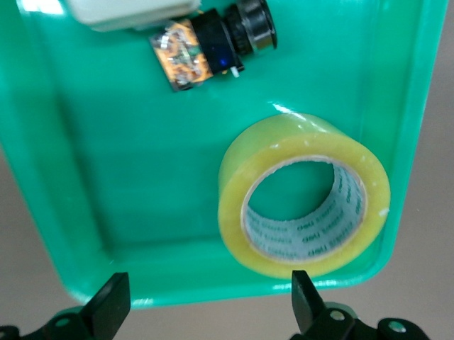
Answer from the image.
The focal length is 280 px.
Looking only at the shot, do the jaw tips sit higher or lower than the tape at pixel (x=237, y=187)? lower
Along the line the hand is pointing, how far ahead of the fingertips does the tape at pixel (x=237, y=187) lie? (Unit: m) 0.005 meters
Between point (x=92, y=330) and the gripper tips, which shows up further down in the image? point (x=92, y=330)
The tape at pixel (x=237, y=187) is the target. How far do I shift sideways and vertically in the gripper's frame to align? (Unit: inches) right 0.6 inches and up 2.1 inches
